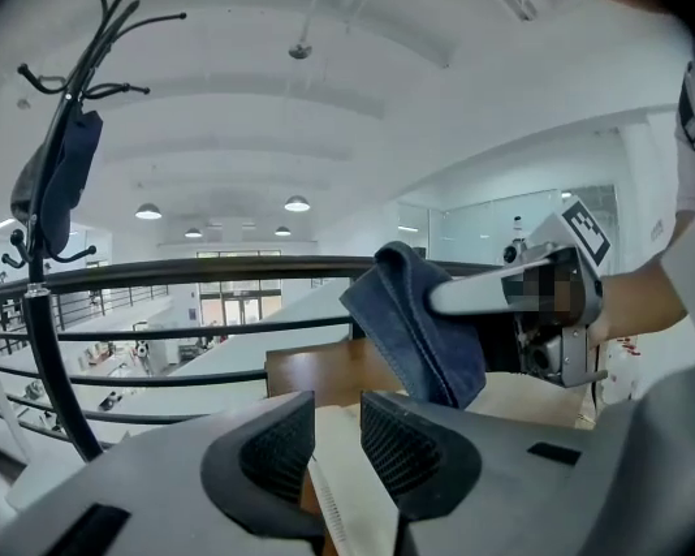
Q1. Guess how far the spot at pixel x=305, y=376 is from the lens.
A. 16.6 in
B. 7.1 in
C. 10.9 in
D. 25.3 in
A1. A

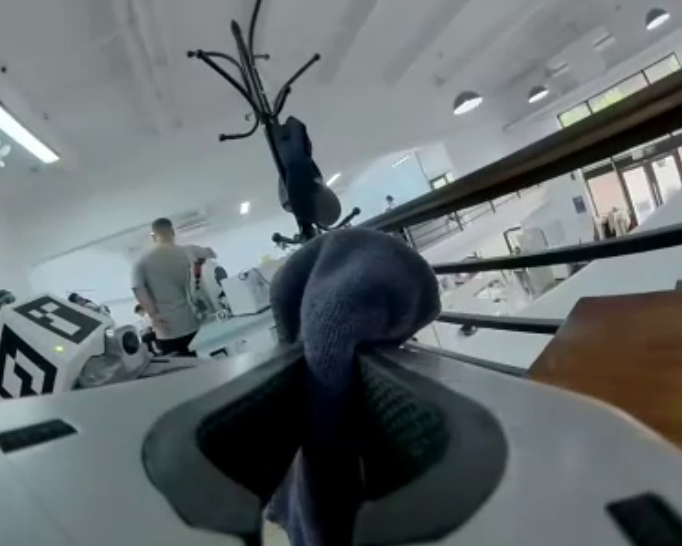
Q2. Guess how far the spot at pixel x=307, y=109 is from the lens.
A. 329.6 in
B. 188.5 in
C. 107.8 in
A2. B

